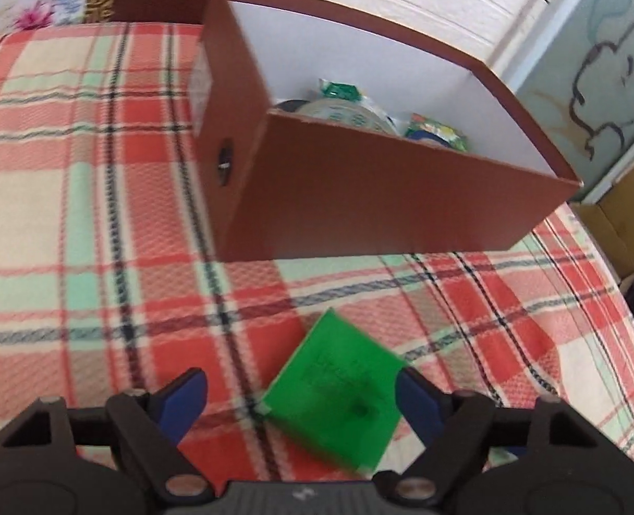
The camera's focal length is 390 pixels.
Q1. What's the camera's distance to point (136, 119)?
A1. 26.2 cm

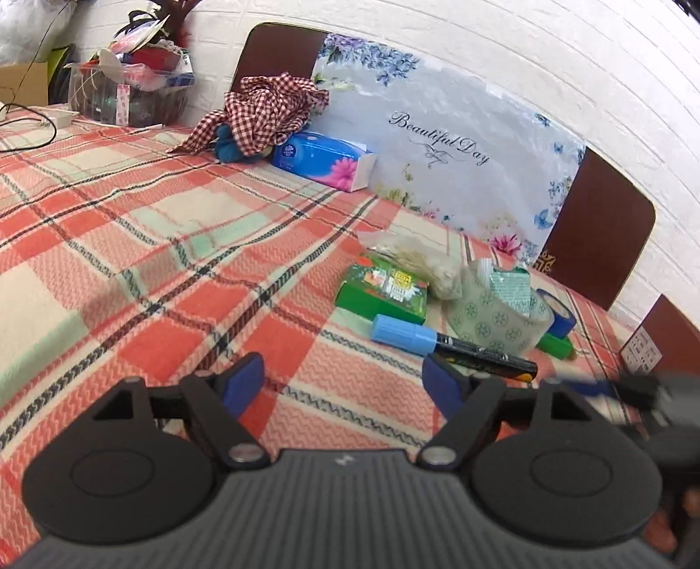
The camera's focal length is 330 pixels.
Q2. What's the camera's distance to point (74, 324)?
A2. 11.7 cm

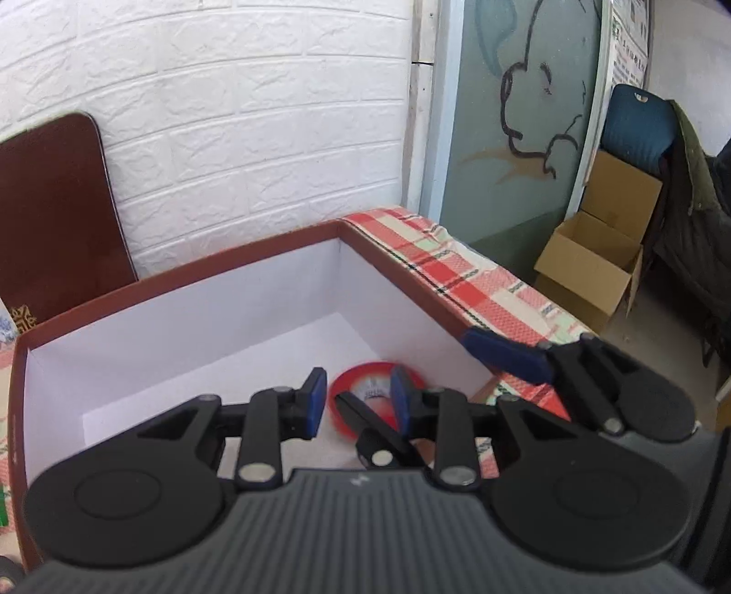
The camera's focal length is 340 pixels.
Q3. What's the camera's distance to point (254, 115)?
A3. 39.2 cm

